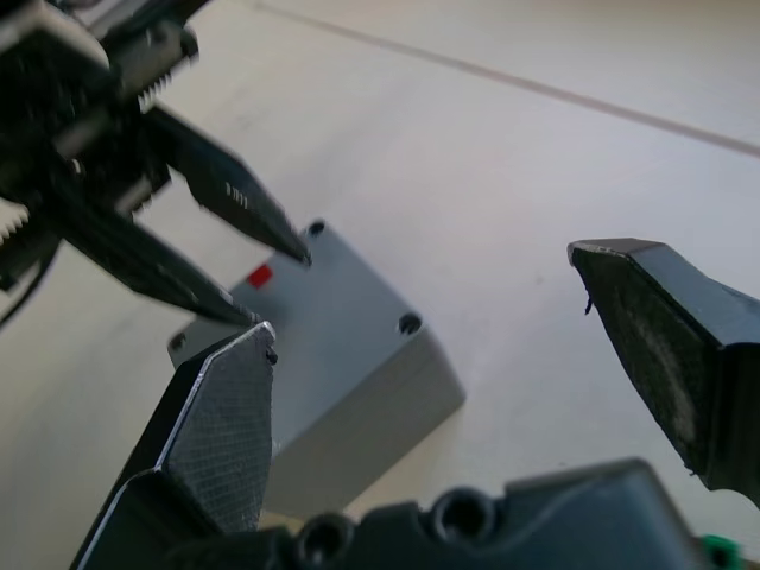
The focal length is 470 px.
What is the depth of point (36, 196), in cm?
14.0
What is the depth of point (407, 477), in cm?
17.1
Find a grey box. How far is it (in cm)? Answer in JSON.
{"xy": [365, 380], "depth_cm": 13.7}
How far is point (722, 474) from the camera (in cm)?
6.5
